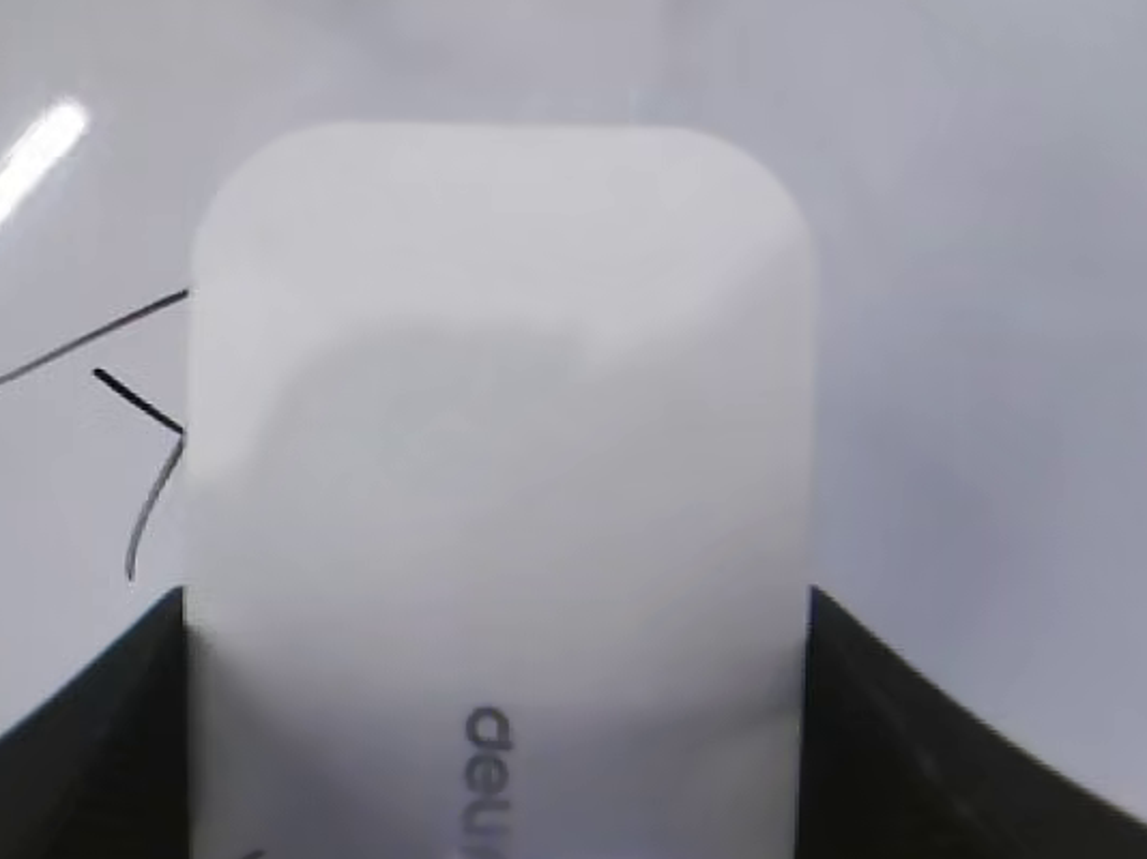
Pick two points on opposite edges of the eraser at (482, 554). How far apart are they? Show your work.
Physical size ≈ 6.0 cm
Edges: (188, 551), (807, 559)
Apparent size = √((807 - 188)² + (559 - 551)²) = 619 px
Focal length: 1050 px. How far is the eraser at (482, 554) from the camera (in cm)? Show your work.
Depth = focal length × physical size / apparent size = 1050 × 6.0 / 619 = 10.2 cm
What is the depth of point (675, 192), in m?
0.100
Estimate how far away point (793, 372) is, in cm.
10.1
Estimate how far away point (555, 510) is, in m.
0.100
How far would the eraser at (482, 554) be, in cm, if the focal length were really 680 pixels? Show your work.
Depth = focal length × physical size / apparent size = 680 × 6.0 / 619 = 6.6 cm
